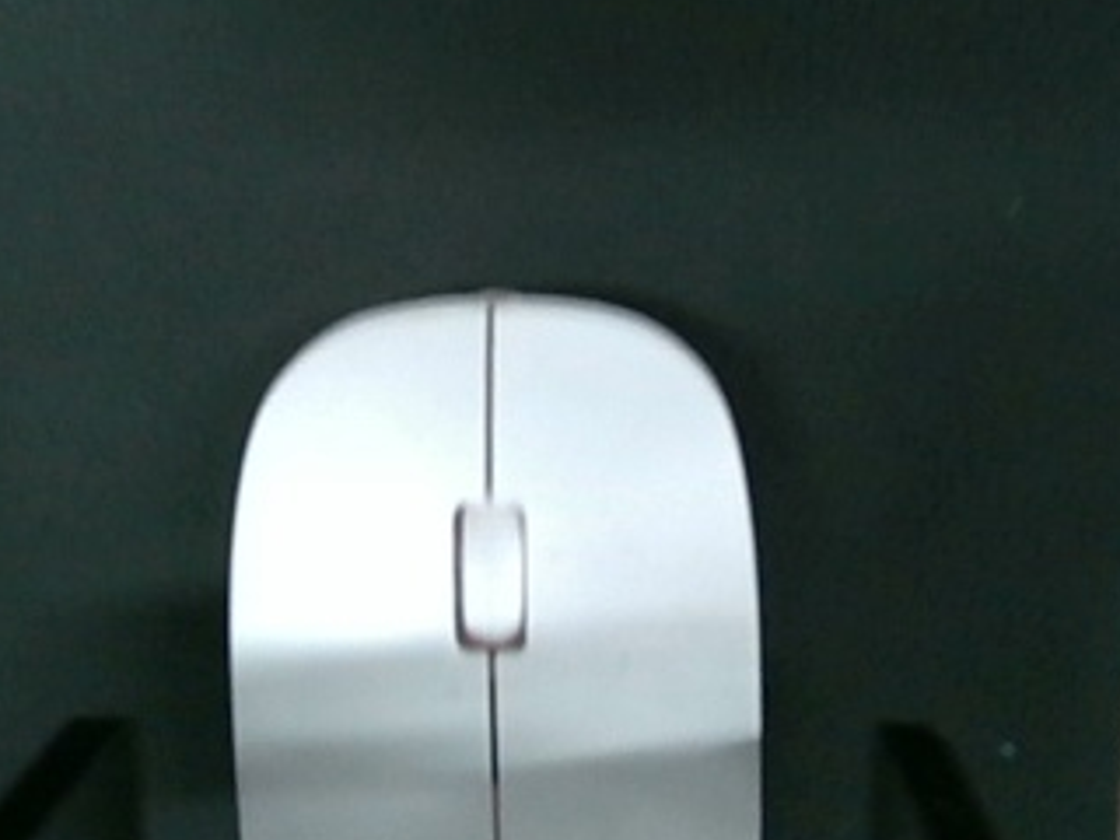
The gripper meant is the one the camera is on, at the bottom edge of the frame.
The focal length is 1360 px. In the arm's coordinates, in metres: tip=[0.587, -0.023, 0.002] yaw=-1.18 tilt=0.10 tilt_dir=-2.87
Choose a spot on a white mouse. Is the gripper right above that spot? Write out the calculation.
White mouse: at (495, 684)
Spot straight below the gripper: (503, 807)
Error right in the picture ≈ 0.001 m
Error up in the picture ≈ 0.021 m
Picture right, in the arm's axes = (cos(yaw), sin(yaw)) = (cos(-1.18), sin(-1.18)) = (0.381, -0.925)
Picture up, in the arm's axes = (-sin(yaw), cos(yaw)) = (0.925, 0.381)
Move = error right × picture right + error up × picture up = 0.001 × (0.381, -0.925) + 0.021 × (0.925, 0.381) = (0.020, 0.007) m
Goal = tip + move = (0.587, -0.023) + (0.020, 0.007) = (0.607, -0.016) m
Length of the move = √(0.020² + 0.007²) = 0.021 m
Lined up (within 0.02 m)? 0.021 ≥ 0.02, so no
